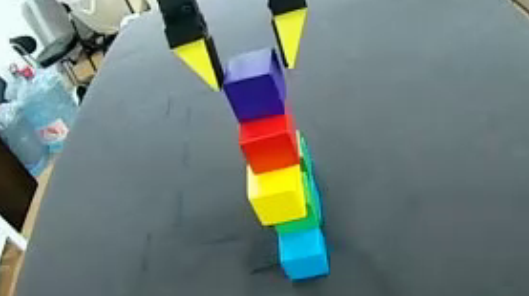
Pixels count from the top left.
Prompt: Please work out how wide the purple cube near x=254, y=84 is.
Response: About 1.4 in.

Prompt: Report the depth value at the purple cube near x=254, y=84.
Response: About 8.9 in.

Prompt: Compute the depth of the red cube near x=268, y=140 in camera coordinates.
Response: About 9.4 in.

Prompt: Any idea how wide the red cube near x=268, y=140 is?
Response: About 1.3 in.

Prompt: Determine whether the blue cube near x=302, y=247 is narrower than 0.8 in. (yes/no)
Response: No.

